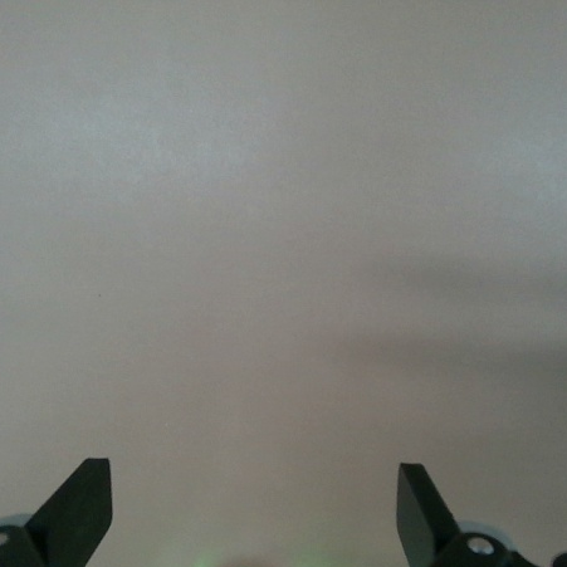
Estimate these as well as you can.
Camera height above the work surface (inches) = 24.0
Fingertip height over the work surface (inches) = 18.2
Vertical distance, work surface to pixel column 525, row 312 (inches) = 0.0
